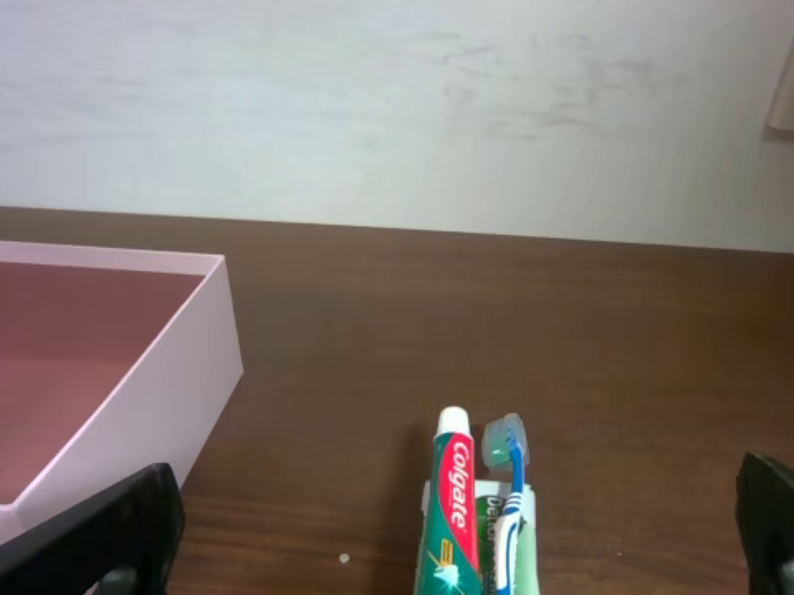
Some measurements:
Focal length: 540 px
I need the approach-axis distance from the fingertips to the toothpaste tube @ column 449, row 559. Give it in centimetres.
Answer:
8 centimetres from the fingertips.
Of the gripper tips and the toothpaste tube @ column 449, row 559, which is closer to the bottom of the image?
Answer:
The toothpaste tube @ column 449, row 559 is closer to the bottom edge than the gripper tips.
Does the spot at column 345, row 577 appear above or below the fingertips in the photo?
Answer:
In the photo, the spot at column 345, row 577 is below the fingertips.
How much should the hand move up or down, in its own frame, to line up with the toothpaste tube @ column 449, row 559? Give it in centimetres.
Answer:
The gripper should go 12 centimetres down.
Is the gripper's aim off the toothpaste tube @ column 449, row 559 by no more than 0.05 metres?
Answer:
no
